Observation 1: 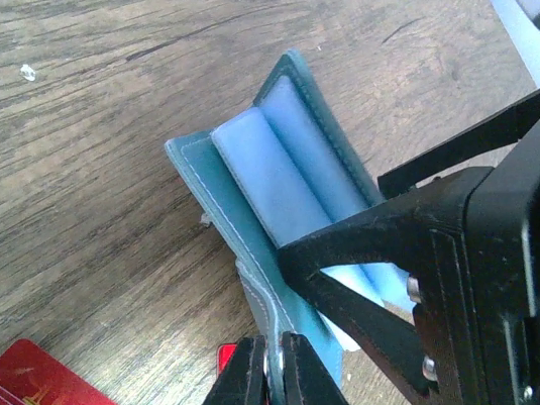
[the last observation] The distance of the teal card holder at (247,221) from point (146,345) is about 61 millimeters.
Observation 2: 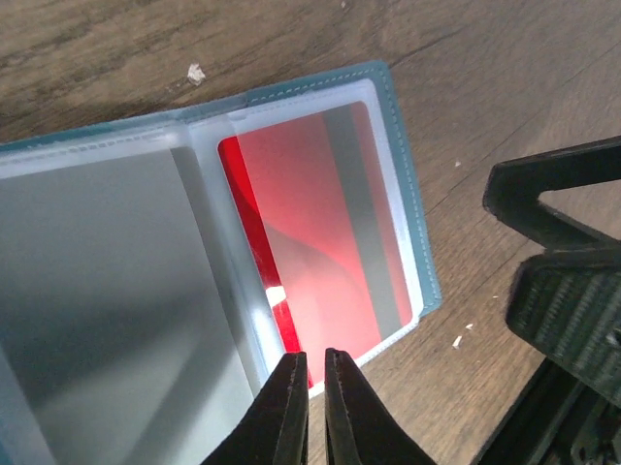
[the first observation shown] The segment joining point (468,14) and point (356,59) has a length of 205 millimeters.
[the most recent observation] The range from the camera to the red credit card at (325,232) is 124 millimeters.
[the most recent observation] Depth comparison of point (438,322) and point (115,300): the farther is point (438,322).
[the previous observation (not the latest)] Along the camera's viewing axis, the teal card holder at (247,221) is 130 millimeters out.
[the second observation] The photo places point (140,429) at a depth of 97 millimeters.
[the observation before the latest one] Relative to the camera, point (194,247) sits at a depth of 163 millimeters.
